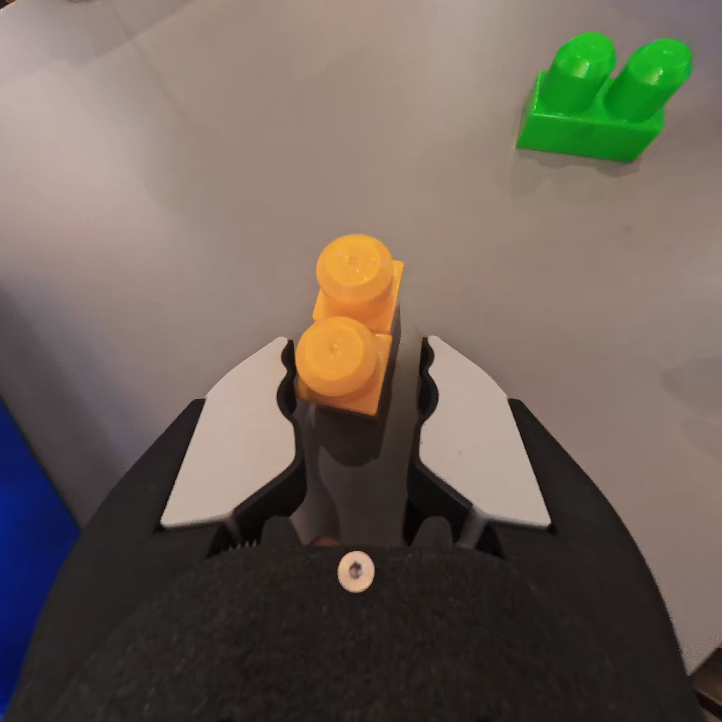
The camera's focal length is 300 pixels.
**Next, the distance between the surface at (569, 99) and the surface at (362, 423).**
190 mm

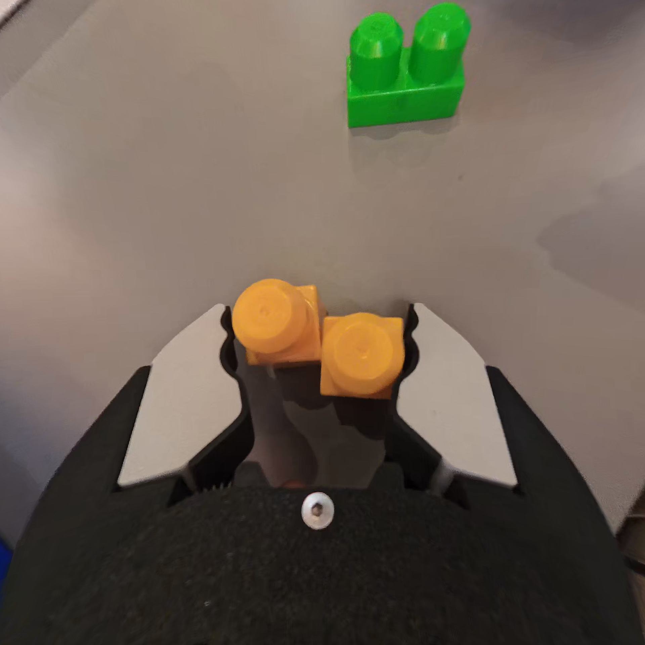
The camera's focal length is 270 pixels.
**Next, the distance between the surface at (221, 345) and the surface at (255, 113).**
172 mm

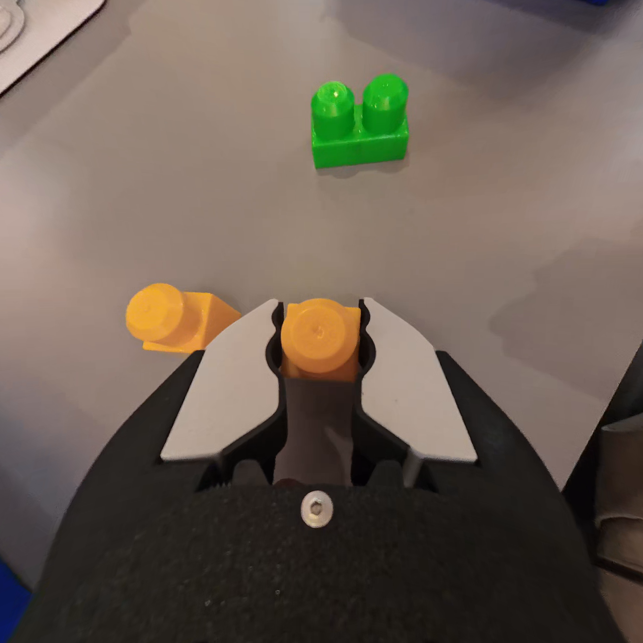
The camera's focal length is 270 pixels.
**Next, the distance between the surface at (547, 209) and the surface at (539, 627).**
205 mm

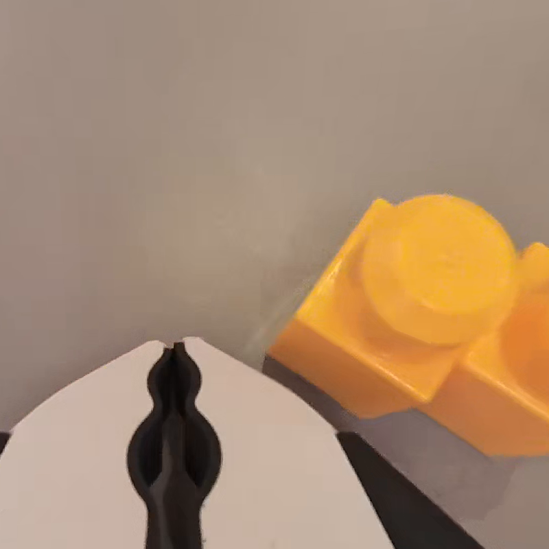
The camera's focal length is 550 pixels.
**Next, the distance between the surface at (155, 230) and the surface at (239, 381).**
64 mm

